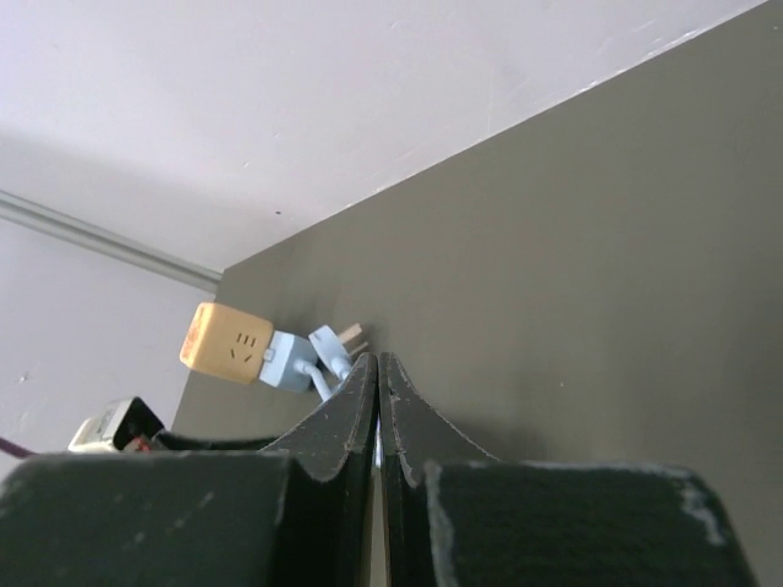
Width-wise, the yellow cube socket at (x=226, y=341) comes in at 6.0 centimeters.
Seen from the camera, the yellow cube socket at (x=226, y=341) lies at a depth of 36.8 centimeters.
